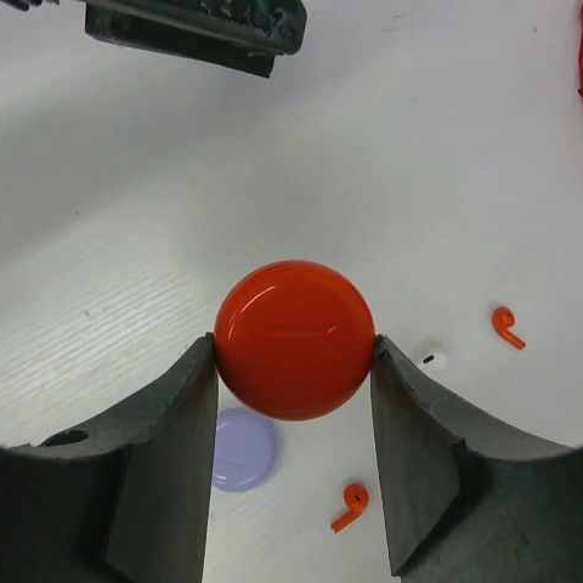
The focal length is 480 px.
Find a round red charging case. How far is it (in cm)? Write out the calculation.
Pixel: (294, 339)
Edges: (282, 261), (308, 418)
Span in the image = sqrt((308 - 282)^2 + (418 - 261)^2) = 159 px
Actual span: about 4.7 cm
Distance from the camera = focal length * actual span / span in the image = 480 * 4.7 / 159 = 14.2 cm
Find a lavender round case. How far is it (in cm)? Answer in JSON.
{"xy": [244, 448], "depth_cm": 28.1}
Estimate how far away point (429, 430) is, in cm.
7.8
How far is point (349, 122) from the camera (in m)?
0.346
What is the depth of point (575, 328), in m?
0.335
